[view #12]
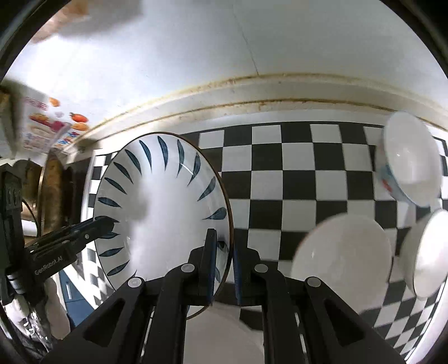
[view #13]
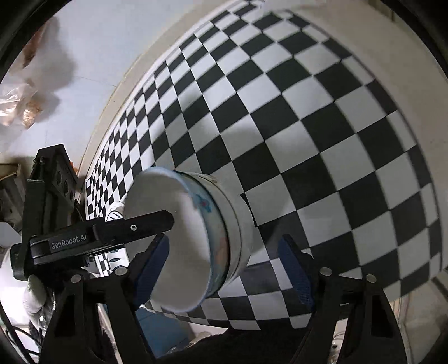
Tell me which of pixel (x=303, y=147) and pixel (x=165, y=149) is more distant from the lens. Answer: pixel (x=165, y=149)
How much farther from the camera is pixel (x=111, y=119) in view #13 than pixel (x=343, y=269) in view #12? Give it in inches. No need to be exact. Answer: 10 inches
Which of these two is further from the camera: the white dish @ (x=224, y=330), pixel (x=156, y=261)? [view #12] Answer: the white dish @ (x=224, y=330)
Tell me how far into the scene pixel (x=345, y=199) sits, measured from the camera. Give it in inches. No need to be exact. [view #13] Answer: around 5 inches
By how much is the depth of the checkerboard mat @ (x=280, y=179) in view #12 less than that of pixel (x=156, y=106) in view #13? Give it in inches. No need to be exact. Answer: 3 inches
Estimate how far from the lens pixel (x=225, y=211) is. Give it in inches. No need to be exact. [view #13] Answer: around 4 inches
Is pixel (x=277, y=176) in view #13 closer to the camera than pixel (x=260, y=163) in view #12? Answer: yes
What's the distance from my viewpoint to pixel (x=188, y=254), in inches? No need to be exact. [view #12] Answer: around 6 inches
